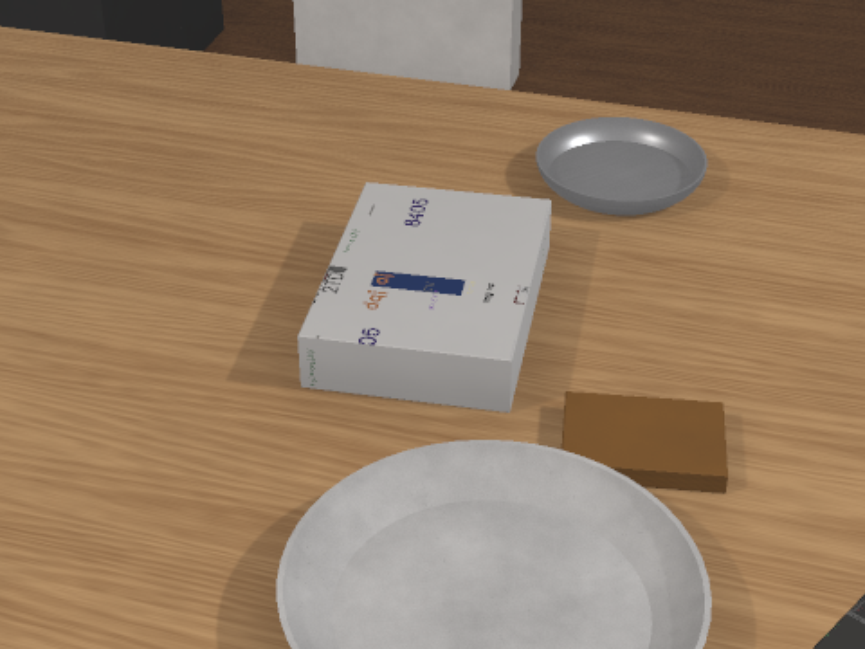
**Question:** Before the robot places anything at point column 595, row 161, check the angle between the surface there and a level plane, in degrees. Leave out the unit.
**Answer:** 0

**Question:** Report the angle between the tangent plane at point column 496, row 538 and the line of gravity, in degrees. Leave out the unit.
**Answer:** 90

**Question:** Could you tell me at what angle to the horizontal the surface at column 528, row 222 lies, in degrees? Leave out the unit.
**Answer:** 0

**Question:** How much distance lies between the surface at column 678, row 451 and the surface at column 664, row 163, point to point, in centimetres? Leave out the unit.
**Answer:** 35

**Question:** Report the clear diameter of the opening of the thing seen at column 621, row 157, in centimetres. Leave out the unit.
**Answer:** 12

